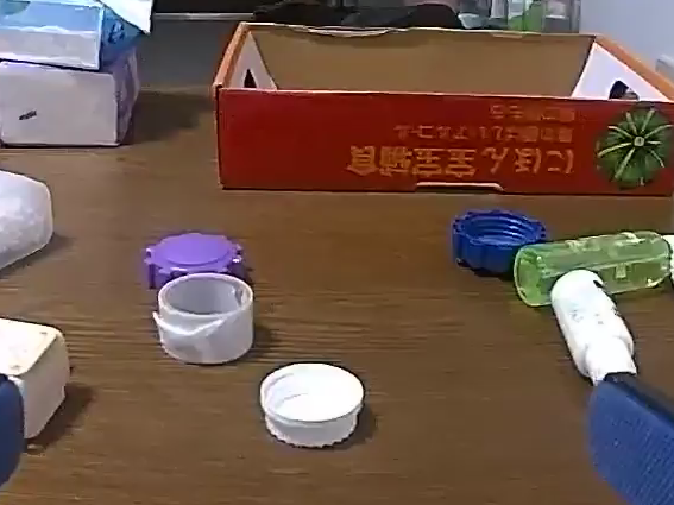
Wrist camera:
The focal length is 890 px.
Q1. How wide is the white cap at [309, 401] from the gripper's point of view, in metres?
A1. 0.040

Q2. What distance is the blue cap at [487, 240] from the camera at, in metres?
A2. 0.475

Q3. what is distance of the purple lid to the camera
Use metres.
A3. 0.473

